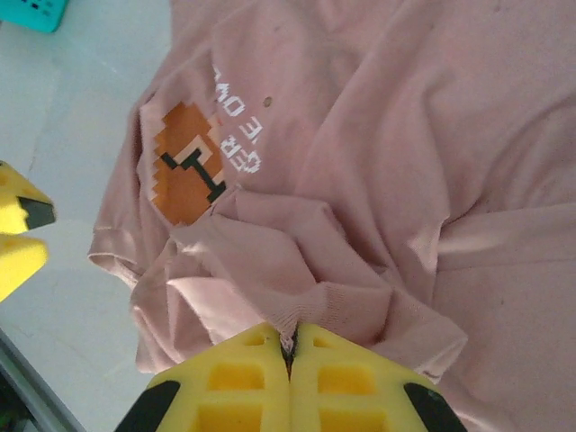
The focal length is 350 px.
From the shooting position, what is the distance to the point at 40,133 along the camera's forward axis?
0.43 meters

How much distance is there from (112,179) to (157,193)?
8.4 cm

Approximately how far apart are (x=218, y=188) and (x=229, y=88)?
73 millimetres

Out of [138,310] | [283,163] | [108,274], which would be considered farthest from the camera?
[108,274]

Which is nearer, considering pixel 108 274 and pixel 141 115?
pixel 141 115

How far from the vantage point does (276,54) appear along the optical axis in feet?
0.78

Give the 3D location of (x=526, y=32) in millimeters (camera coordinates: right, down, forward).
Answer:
(131, -100, 191)

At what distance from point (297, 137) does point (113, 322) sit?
0.25 metres

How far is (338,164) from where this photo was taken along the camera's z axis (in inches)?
8.05

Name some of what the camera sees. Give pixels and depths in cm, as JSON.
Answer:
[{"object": "t-shirt", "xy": [360, 270], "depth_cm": 16.6}]

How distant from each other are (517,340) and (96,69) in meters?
0.45

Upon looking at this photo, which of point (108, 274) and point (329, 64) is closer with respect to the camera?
point (329, 64)

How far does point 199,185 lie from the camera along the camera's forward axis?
0.28 meters

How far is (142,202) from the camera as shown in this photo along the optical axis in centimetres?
29.0

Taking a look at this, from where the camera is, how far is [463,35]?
0.669 feet

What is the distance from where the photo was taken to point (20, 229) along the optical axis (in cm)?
19.4

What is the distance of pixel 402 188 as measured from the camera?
0.19m

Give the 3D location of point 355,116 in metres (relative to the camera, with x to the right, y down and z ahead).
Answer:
(0.041, -0.059, 0.208)
